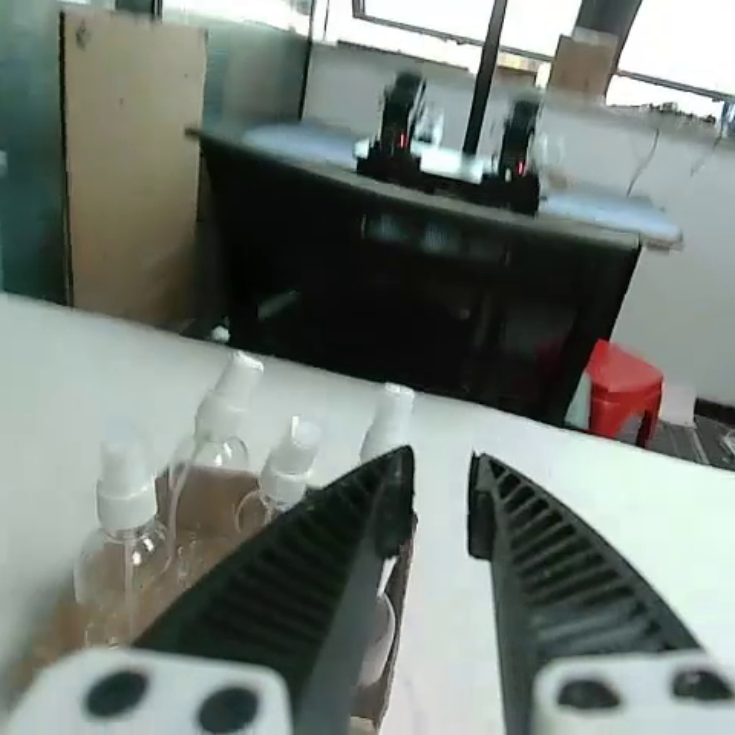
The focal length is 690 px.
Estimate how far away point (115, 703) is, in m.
0.071
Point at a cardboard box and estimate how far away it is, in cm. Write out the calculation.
Pixel: (587, 60)
Endpoints: (554, 55), (614, 68)
Size in pixels = sqrt((614 - 554)**2 + (68 - 55)**2) = 61 px
Real size ~ 16.6 cm
Distance from the camera = focal length * real size / size in pixels = 690 * 16.6 / 61 = 187.8 cm
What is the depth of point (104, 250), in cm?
123.6
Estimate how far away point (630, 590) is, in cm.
9.7
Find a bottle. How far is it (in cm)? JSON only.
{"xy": [284, 481], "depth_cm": 31.8}
